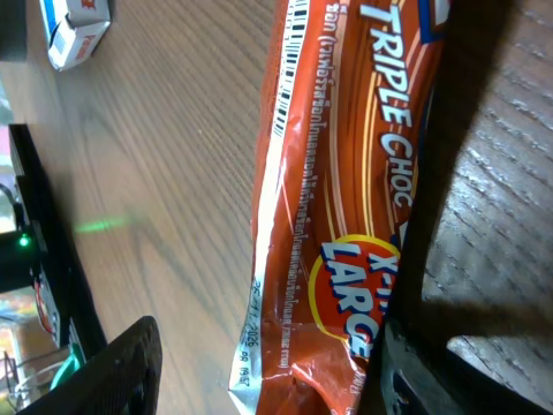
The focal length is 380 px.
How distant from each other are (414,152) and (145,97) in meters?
0.148

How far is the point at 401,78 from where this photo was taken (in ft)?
0.225

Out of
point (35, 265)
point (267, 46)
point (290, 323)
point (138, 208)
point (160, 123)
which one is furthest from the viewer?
point (35, 265)

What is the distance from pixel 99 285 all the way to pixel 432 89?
31.7 cm

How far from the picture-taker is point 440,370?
0.213 feet

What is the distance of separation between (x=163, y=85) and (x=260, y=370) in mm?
128

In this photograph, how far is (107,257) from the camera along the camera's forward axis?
27.9 cm

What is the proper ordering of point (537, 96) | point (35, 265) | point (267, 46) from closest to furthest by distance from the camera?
point (537, 96)
point (267, 46)
point (35, 265)

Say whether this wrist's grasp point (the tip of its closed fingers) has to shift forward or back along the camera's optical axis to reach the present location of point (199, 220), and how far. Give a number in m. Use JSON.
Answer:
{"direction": "forward", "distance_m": 0.064}

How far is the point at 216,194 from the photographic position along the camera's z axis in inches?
5.71

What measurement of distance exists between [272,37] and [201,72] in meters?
0.042

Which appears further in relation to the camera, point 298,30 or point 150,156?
point 150,156

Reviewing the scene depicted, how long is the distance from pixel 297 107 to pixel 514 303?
0.179 ft

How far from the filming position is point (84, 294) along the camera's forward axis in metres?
0.357

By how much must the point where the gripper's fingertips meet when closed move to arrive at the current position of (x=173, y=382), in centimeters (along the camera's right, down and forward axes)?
(-5.7, 6.7, 11.9)

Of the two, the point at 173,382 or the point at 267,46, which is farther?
the point at 173,382

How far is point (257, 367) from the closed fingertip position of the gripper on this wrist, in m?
0.006

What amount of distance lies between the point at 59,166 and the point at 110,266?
0.150 m

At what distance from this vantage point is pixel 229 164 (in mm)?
134

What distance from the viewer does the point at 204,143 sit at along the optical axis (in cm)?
14.6

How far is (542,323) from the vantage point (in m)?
0.067

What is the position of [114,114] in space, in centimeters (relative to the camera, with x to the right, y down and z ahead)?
(-9.6, -5.5, 21.9)

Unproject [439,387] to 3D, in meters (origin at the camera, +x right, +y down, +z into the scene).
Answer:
(0.028, 0.031, 0.065)

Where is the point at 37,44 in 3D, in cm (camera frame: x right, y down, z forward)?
(-23.2, -15.8, 35.2)

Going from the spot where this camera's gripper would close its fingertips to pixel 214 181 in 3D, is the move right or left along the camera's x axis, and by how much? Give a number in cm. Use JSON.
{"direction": "left", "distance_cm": 2.1}

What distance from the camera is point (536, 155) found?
63 millimetres
